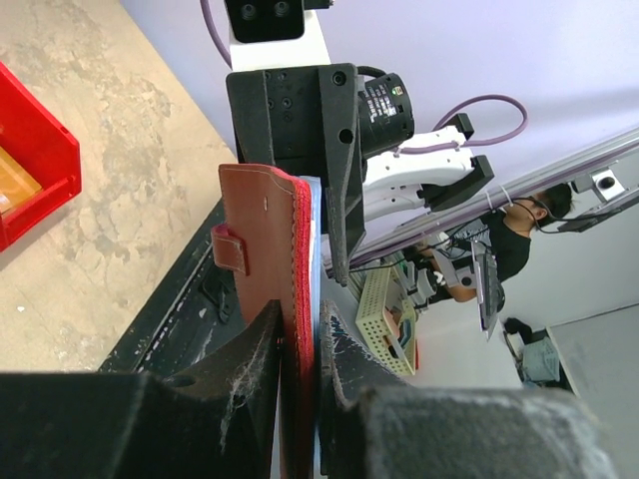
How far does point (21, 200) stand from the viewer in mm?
395

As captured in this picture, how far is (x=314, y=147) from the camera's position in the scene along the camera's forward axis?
224 mm

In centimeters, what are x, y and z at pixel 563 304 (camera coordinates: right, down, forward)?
(183.2, 47.4, 294.6)

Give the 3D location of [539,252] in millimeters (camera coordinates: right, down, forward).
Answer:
(1512, 70, 2708)

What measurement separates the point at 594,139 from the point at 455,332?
290.9 cm

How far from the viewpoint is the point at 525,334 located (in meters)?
3.128

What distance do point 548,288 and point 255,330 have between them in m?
3.264

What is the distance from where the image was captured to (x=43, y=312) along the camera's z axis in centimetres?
38.5

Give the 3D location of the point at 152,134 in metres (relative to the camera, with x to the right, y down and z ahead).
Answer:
(-0.280, -0.177, 0.627)

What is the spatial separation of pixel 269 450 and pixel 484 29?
77.2 cm

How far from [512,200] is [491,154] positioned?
0.364 ft

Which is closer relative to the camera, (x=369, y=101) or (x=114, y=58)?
(x=369, y=101)

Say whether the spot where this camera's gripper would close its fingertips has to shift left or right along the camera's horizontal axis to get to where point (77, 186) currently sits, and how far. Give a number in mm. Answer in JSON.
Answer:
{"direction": "left", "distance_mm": 265}

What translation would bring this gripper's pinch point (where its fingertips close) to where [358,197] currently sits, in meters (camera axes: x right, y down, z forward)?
(0.029, -0.053, 0.087)

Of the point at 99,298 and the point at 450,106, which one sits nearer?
the point at 99,298

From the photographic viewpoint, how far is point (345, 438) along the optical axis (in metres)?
0.048

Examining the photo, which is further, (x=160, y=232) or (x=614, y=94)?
(x=614, y=94)

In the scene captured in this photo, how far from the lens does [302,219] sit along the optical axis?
0.098 m

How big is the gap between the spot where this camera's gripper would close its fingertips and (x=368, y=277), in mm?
1053

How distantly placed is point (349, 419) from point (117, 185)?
56.8 cm

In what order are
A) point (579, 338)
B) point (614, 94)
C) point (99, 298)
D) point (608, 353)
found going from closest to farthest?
1. point (99, 298)
2. point (614, 94)
3. point (608, 353)
4. point (579, 338)

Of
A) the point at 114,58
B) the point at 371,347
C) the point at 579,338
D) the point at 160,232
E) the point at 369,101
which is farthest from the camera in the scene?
the point at 579,338

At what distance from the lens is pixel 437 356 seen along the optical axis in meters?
3.365

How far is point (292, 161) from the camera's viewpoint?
0.226m

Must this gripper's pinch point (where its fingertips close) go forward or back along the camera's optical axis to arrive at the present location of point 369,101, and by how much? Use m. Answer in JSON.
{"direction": "forward", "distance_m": 0.151}

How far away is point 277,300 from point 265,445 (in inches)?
2.28

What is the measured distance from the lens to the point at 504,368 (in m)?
2.949
